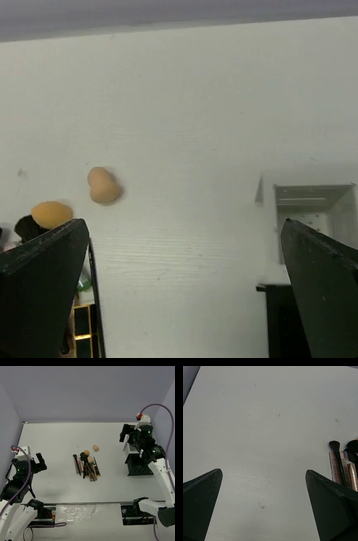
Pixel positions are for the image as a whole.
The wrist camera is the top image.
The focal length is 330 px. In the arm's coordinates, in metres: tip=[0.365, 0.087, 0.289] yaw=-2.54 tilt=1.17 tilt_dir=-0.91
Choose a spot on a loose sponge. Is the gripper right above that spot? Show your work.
Loose sponge: at (103, 185)
Spot straight below the gripper: (214, 265)
Error right in the picture ≈ -0.148 m
Error up in the picture ≈ 0.105 m
Picture right, in the arm's axes = (cos(yaw), sin(yaw)) = (cos(-2.54), sin(-2.54)) = (-0.824, -0.566)
Picture up, in the arm's axes = (-sin(yaw), cos(yaw)) = (0.566, -0.824)
Move = error right * picture right + error up * picture up = -0.148 * (-0.824, -0.566) + 0.105 * (0.566, -0.824) = (0.181, -0.003) m
Goal = tip + move = (0.365, 0.087) + (0.181, -0.003) = (0.546, 0.084) m
Length of the move = sqrt(0.181^2 + (-0.003)^2) = 0.181 m
Lined up (within 0.02 m)? 0.181 >= 0.02, so no
